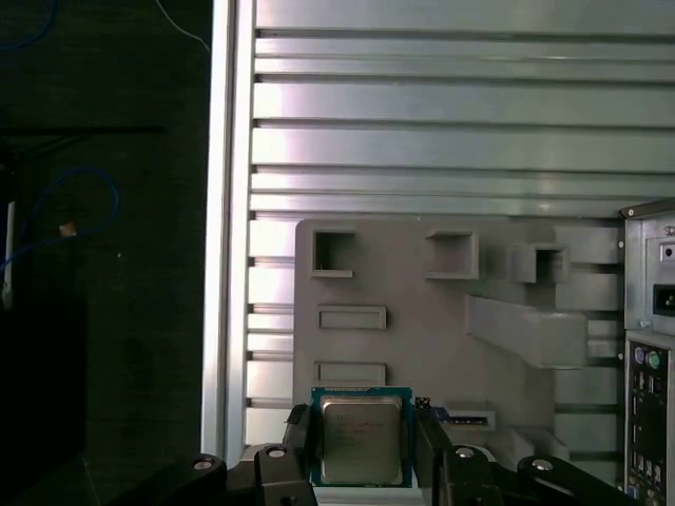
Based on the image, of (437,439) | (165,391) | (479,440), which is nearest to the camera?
(437,439)

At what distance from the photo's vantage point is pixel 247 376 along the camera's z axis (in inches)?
13.99

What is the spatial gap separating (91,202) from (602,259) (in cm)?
129.7

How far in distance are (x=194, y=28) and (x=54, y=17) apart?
16.80 inches

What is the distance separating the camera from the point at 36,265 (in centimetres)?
120.8

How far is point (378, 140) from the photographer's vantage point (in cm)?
35.8

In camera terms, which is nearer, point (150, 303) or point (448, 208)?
point (448, 208)

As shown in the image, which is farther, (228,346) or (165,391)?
(165,391)

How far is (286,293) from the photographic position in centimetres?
35.6

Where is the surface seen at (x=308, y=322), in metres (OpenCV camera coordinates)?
(-0.024, 0.053, 0.346)

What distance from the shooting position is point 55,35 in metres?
1.234

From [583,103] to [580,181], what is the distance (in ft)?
0.223

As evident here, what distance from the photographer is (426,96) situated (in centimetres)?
35.8

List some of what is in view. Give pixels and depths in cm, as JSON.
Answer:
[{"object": "cpu", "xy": [361, 434], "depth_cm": 14.9}, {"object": "table", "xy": [422, 127], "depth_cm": 35.8}]

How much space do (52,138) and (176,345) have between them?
0.682 m

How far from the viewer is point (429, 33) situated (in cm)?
36.0

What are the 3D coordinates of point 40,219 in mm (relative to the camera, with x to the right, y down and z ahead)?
(-875, -113, 1214)

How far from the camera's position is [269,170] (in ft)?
1.181
